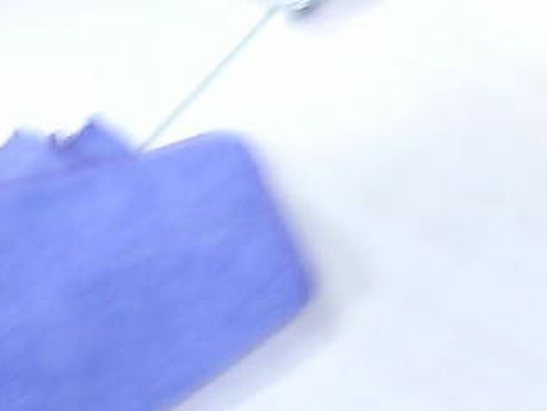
[request] Is the gap between the camera and pixel 365,190 smaller than 0.3 m?
[reply] no
[request] what's the real distance pixel 379,289 to pixel 365,190
Measure in meters. Reply in plain English.
[reply] About 0.058 m, straight-line.
[request] Pixel 493,304 — depth? Measure in meters. Reply in plain English.
[reply] Somewhere near 0.373 m.
[request] From where the camera sits, does pixel 275,33 lie nearer than pixel 443,312?
[reply] no
[request] Please compute the straight-line distance between pixel 493,304 and pixel 275,33. Measure in meters. Reply in plain English.
[reply] It comes to 0.217 m.
[request] Taking depth into account, what's the distance between pixel 443,312 and pixel 273,295? Measure in meters. Reply in plain English.
[reply] Best guess: 0.084 m.
